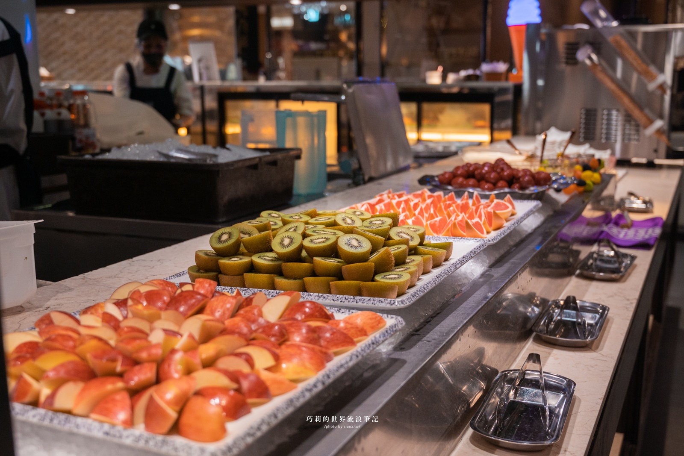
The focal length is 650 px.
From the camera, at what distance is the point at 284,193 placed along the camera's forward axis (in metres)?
2.39

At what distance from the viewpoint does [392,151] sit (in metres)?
3.02

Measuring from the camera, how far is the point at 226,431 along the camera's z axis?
677mm

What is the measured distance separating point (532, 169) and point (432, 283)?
5.50 feet

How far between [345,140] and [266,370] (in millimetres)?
5245

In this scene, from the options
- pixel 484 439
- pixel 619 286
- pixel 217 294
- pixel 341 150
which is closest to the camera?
pixel 217 294

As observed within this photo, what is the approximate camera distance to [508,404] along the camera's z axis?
1293 millimetres

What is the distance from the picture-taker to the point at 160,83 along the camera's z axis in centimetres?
501

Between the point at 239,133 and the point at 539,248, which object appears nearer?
the point at 539,248

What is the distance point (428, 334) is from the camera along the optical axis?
1143 mm

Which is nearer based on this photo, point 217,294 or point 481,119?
point 217,294

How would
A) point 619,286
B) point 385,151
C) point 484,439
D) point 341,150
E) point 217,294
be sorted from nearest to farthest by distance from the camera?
point 217,294
point 484,439
point 619,286
point 385,151
point 341,150

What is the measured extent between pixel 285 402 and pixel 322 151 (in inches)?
77.8

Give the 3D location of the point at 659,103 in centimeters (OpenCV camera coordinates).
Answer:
(210, -83, 432)

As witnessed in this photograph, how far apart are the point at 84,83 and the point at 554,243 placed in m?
7.21

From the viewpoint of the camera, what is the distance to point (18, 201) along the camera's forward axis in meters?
3.56

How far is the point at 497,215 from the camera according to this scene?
1706 millimetres

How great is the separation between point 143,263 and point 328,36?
7.68 m

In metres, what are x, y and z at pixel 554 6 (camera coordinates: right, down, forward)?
(2.11, -2.20, 6.48)

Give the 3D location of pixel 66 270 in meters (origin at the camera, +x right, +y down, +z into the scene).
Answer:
(-0.99, 0.15, 2.34)

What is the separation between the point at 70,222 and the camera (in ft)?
7.41

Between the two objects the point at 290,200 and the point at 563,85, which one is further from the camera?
the point at 563,85

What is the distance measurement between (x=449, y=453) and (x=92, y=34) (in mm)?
10471
